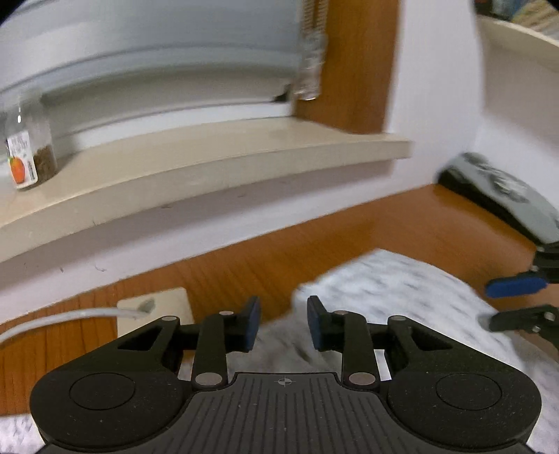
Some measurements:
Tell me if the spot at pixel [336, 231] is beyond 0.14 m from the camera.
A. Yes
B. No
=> A
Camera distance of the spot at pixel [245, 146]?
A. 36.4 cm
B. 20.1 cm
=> B
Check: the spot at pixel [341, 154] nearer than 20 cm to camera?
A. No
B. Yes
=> A
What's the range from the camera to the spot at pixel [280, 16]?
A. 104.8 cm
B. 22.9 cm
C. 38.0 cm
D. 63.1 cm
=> B
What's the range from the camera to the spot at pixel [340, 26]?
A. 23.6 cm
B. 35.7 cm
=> A
